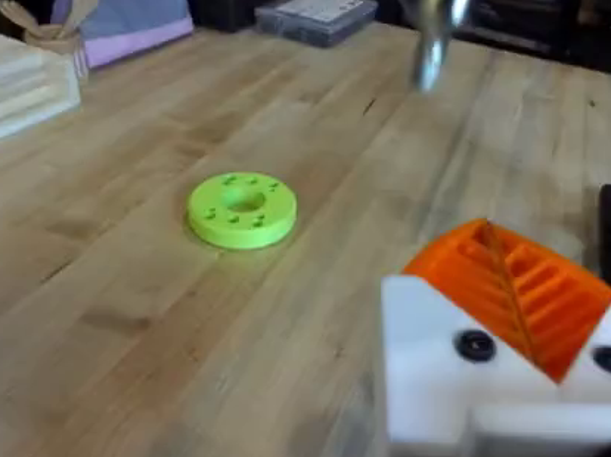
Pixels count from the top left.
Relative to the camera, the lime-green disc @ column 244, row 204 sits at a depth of 0.465 metres.
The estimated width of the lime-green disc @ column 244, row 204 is 0.086 metres.
